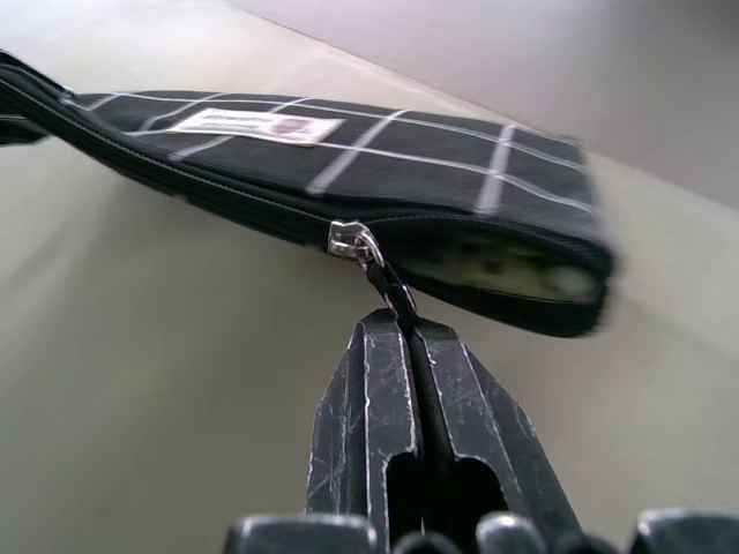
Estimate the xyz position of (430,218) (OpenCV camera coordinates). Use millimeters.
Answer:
(15, -13, 103)

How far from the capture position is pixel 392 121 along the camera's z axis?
0.536ft

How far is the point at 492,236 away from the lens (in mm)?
102

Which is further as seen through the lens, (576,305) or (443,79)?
(443,79)

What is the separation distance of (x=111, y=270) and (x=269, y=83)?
0.12m

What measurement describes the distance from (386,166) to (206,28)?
0.704 ft

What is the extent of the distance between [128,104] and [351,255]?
5.08 inches

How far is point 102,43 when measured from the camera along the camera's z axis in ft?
0.93

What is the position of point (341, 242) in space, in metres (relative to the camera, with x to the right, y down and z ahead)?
(-0.005, -0.007, 0.101)

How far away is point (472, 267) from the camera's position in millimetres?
106

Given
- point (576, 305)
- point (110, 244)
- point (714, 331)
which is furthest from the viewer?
point (110, 244)

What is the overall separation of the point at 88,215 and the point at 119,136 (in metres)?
0.10

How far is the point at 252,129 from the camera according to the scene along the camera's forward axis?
0.15 meters

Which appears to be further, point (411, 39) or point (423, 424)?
point (411, 39)

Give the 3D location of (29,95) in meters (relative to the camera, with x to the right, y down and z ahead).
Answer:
(-0.103, -0.056, 0.139)

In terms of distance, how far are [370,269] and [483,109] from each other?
0.14m

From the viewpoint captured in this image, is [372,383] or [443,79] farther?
[443,79]

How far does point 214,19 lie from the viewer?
276mm

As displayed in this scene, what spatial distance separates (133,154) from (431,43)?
172 mm

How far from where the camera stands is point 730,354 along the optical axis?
0.14 m

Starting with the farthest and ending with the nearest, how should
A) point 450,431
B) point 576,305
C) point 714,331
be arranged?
point 714,331
point 576,305
point 450,431

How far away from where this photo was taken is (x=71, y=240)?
7.98 inches

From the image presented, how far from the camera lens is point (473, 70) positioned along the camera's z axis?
0.22 m
